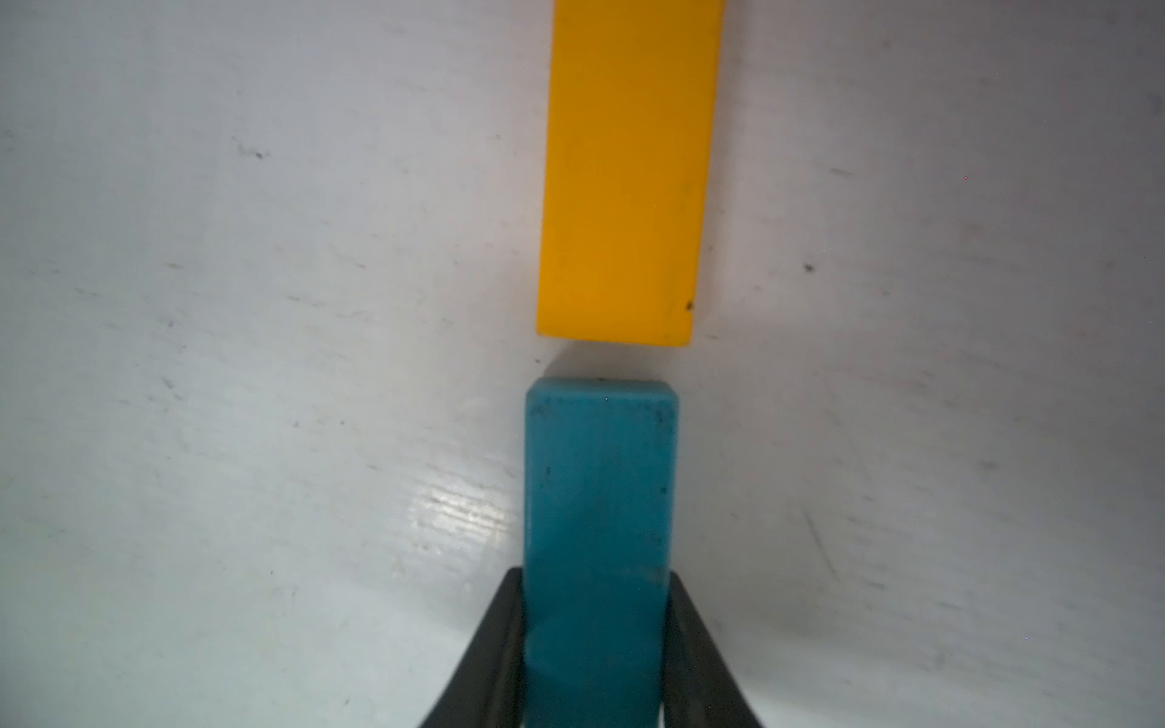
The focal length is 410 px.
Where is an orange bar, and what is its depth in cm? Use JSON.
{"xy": [623, 175], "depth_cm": 7.2}
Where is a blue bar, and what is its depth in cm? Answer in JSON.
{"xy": [597, 493], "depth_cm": 7.6}
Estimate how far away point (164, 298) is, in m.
0.09
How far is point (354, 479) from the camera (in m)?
0.10
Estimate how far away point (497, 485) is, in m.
0.09
